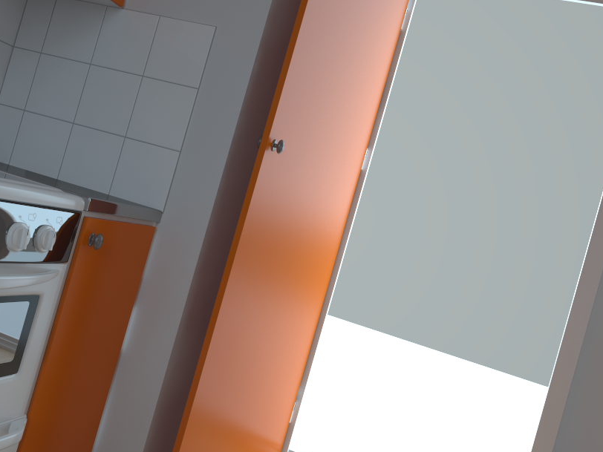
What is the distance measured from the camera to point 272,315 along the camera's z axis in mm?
2144

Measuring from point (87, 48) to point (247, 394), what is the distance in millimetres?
1193

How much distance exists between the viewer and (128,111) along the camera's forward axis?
6.28ft

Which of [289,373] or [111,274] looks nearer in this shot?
[111,274]

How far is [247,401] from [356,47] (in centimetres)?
122

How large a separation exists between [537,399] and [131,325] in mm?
12198

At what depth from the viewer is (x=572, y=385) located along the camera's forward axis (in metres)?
2.40

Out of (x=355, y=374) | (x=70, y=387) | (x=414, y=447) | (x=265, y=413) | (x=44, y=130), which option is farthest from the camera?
(x=355, y=374)

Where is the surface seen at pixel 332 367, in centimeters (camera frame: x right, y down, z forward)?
(47, 216, 1017)

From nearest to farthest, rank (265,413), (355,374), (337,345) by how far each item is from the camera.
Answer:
1. (265,413)
2. (355,374)
3. (337,345)

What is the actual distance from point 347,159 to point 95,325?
1124 mm

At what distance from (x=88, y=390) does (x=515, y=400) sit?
37.2ft

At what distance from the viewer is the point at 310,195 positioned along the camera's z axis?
2.18 m

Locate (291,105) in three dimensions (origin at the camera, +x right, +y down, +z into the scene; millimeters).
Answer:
(-29, -341, 1857)

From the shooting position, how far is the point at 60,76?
199cm

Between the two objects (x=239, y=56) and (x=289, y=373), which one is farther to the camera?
(x=289, y=373)

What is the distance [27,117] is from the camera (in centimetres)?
201

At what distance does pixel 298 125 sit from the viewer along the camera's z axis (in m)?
1.94

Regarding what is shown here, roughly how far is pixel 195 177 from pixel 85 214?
39cm

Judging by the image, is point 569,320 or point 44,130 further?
point 569,320

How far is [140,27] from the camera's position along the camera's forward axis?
1.92 m

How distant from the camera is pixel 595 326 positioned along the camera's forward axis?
2390 millimetres

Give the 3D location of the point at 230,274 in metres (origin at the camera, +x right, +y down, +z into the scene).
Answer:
(-0.19, 0.13, 1.79)
